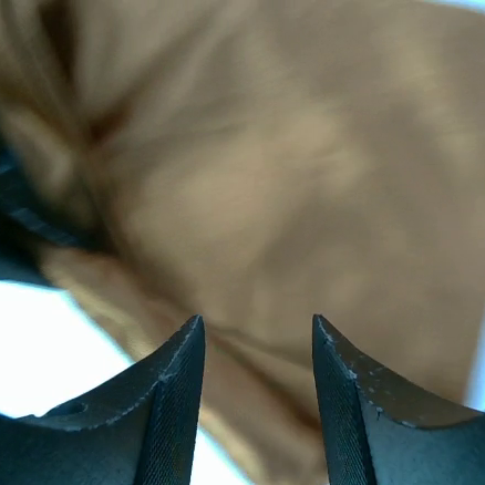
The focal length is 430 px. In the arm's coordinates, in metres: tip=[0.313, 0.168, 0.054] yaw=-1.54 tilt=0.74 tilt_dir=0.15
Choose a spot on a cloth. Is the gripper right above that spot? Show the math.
Cloth: at (276, 163)
Where the gripper would land: (269, 297)
Offset right in the picture ≈ 0.004 m
Offset up in the picture ≈ 0.060 m
Picture right, in the arm's axes = (cos(yaw), sin(yaw)) = (cos(-1.54), sin(-1.54)) = (0.031, -1.000)
Picture up, in the arm's axes = (-sin(yaw), cos(yaw)) = (1.000, 0.031)
Move = offset right * picture right + offset up * picture up = 0.004 * (0.031, -1.000) + 0.060 * (1.000, 0.031) = (0.060, -0.002) m
New position = tip + move = (0.313, 0.168) + (0.060, -0.002) = (0.373, 0.166) m
Length of the move = sqrt(0.060^2 + (-0.002)^2) = 0.060 m
Lined up (within 0.02 m)? 0.060 >= 0.02, so no
